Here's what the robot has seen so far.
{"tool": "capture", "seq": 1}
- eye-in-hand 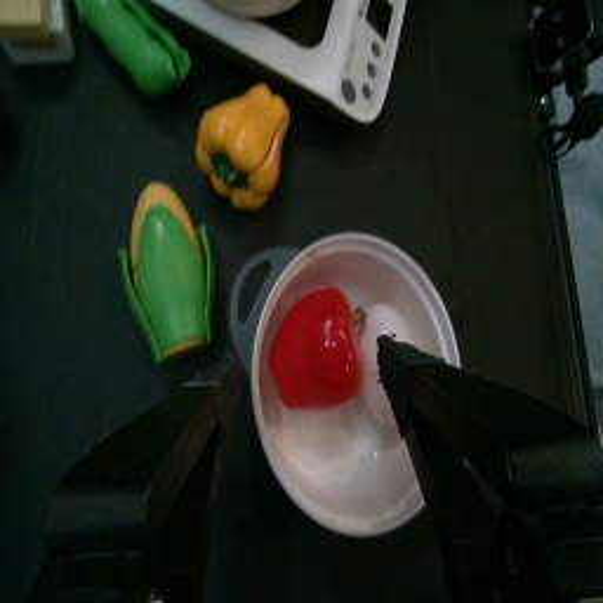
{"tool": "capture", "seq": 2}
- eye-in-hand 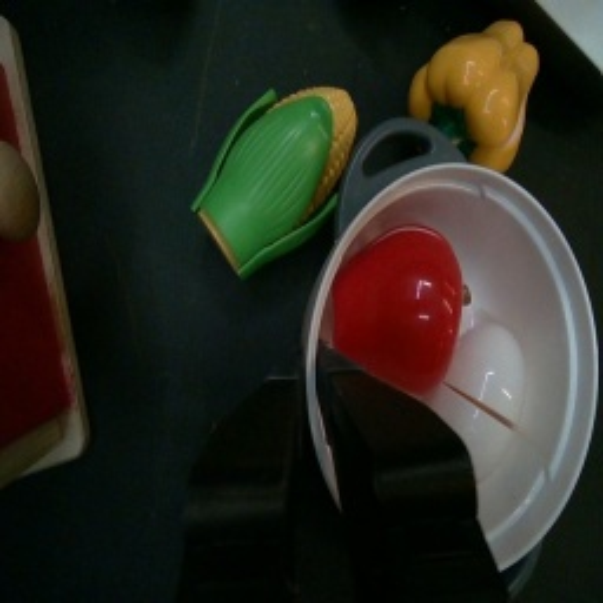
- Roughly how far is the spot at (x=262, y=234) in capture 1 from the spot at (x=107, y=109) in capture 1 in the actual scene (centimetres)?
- 10.0cm
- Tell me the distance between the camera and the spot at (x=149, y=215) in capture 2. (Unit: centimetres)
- 15.7cm
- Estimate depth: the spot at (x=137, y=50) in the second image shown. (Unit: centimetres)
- 15.6cm
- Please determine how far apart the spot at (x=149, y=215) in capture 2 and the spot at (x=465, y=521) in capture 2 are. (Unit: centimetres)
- 14.3cm
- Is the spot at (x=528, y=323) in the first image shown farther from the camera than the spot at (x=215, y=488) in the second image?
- yes
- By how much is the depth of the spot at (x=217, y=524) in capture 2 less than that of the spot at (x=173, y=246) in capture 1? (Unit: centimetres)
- 10.7cm
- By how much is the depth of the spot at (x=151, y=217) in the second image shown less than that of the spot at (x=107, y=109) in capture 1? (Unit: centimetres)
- 4.6cm
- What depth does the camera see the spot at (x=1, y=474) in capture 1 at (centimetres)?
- 17.5cm
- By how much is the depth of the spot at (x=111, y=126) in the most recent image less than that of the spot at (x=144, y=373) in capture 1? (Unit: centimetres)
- 3.6cm
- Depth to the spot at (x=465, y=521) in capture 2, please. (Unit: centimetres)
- 7.0cm
